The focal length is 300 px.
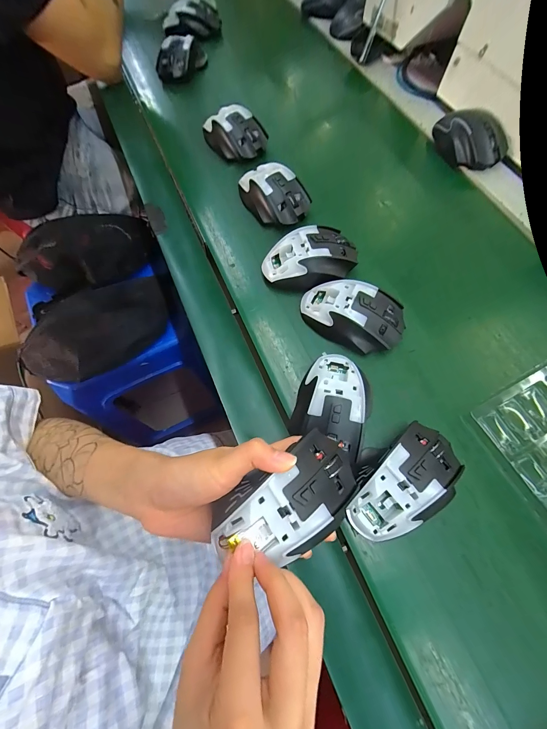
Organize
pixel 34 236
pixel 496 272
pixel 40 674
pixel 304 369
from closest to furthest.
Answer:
pixel 40 674, pixel 304 369, pixel 34 236, pixel 496 272

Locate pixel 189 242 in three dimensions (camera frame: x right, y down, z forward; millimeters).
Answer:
(-113, -163, 395)

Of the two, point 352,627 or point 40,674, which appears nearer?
point 40,674

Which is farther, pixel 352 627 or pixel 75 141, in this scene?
pixel 75 141

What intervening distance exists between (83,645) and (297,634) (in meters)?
0.176

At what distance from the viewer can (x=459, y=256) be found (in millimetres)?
636

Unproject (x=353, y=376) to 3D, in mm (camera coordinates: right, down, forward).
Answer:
(80, 12, 295)

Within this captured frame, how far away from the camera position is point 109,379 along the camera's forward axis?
55.4cm

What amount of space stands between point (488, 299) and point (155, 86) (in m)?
0.824

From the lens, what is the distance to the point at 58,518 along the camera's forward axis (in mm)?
266

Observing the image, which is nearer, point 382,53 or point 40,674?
point 40,674

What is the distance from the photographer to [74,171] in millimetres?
645

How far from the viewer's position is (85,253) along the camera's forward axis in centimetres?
57.8

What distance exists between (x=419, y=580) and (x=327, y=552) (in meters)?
0.080

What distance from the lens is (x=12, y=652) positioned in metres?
0.176

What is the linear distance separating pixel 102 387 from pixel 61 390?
66mm

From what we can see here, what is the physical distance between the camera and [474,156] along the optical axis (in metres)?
0.433

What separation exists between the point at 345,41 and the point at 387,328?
0.708m

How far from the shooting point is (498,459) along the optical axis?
0.946 feet

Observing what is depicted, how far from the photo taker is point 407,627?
9.71 inches

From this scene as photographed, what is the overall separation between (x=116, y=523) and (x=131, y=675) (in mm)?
127

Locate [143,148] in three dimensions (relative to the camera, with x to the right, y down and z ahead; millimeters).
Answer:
(-210, -348, 477)

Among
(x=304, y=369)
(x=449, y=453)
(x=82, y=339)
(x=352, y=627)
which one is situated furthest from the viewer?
(x=82, y=339)
